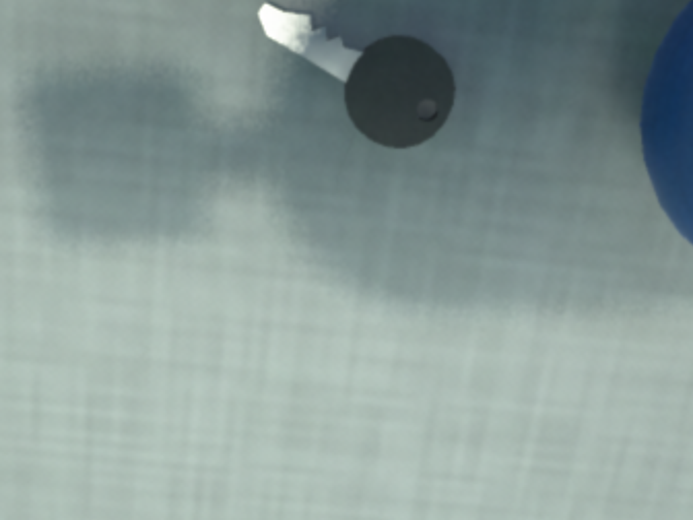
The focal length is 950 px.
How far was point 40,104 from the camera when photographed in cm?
17.3

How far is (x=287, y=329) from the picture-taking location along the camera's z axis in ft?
0.619

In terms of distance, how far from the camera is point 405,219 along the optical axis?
182 millimetres

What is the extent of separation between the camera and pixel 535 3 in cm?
17.0

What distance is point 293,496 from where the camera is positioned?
20.1 centimetres

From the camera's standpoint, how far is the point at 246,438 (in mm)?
196

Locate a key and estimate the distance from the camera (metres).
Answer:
(376, 77), 0.170 metres

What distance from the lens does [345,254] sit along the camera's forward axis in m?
0.184
